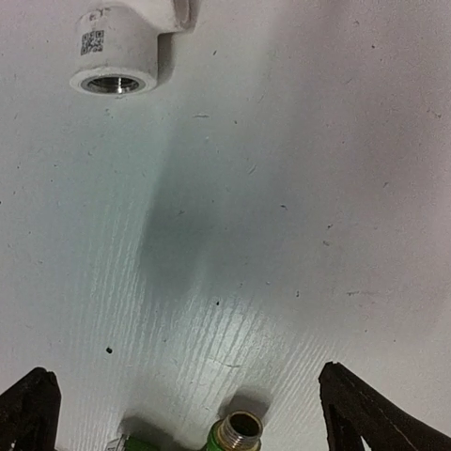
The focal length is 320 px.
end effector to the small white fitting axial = 0.064 m
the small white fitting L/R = left
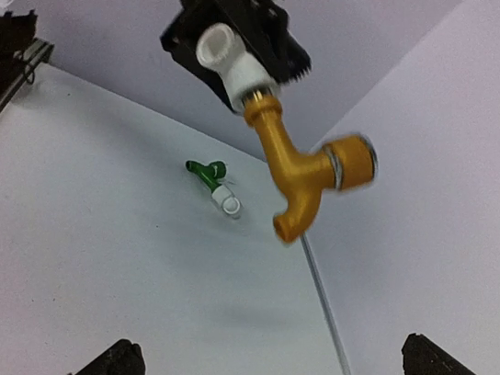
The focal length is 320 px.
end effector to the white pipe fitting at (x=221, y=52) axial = 0.164 m
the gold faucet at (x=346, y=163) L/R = right
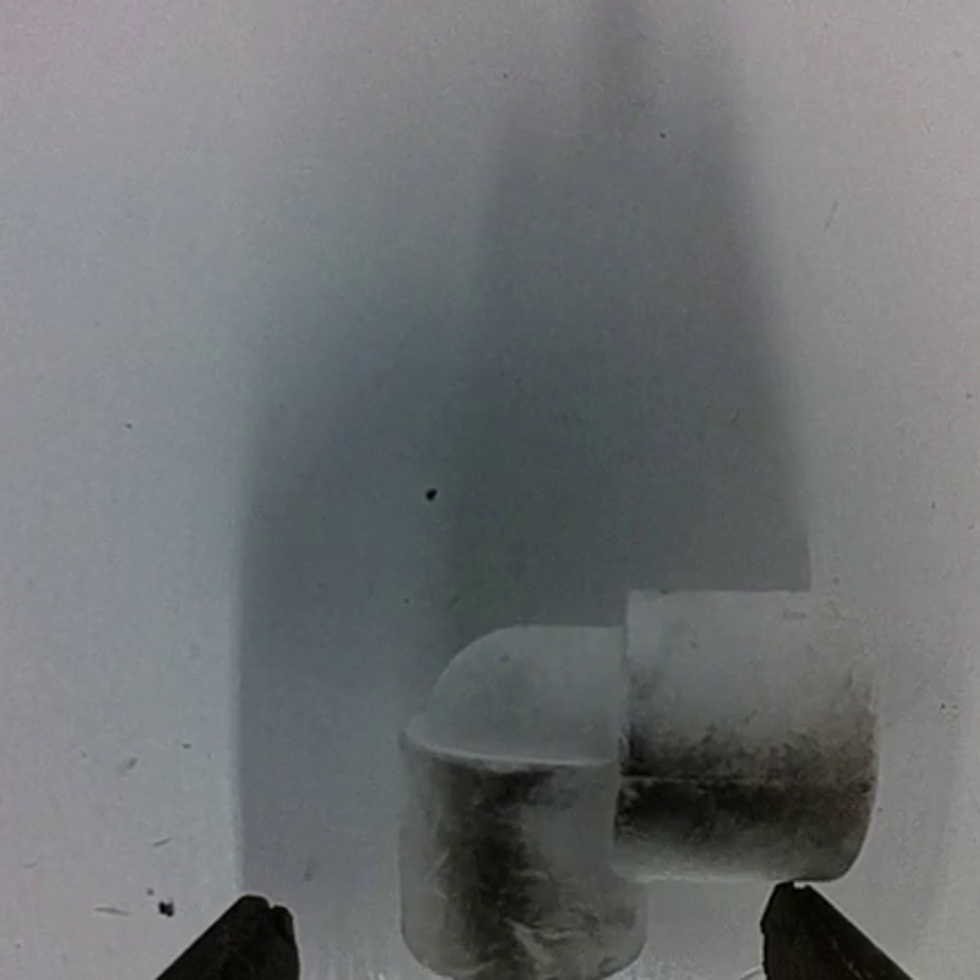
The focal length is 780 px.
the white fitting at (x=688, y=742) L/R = right
